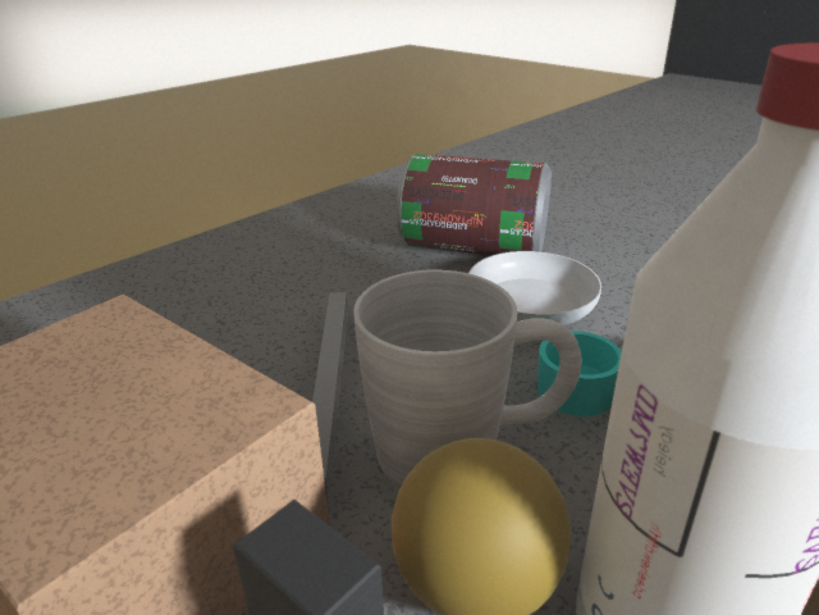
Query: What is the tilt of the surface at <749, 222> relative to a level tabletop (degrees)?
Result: 62°
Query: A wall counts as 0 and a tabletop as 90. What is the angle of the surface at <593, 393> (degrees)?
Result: 2°
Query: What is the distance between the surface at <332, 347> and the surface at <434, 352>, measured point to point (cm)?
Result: 14 cm
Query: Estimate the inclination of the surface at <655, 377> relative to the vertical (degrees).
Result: 0°
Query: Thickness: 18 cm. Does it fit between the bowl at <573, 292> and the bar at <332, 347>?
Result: nope
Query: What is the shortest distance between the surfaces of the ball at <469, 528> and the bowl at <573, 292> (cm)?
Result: 14 cm
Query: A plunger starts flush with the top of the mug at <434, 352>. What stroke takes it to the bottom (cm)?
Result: 8 cm
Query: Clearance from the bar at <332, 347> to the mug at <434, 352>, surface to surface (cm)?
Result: 2 cm
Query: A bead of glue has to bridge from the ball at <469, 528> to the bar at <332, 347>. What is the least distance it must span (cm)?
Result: 5 cm
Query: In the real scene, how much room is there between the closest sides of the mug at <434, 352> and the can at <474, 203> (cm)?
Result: 17 cm
